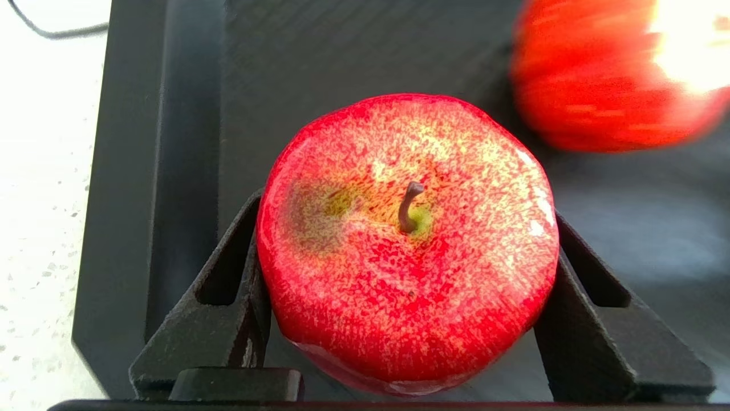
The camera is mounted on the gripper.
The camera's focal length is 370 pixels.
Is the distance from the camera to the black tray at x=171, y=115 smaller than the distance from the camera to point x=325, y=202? Nope.
